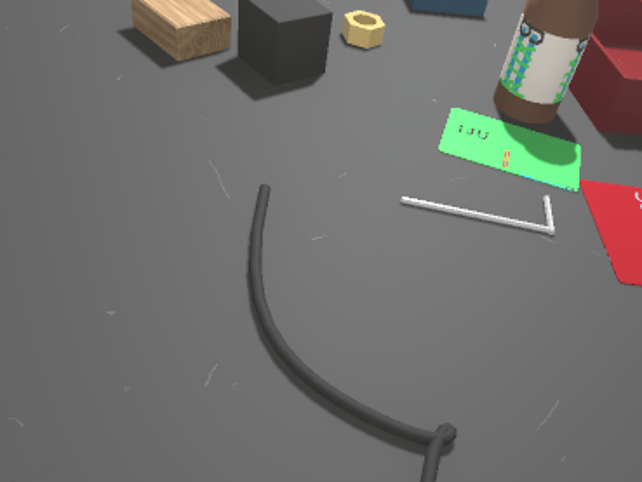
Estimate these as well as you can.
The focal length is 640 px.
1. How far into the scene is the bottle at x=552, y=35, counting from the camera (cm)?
38.0 centimeters, roughly.
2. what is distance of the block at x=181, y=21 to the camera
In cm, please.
I'd estimate 40.2 centimeters.
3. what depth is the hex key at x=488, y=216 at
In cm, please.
Estimated at 33.5 centimeters.
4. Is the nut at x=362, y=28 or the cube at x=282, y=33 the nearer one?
Going with the cube.
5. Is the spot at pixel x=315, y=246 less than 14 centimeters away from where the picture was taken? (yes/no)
No.
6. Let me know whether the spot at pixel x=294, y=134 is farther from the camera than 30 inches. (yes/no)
No.
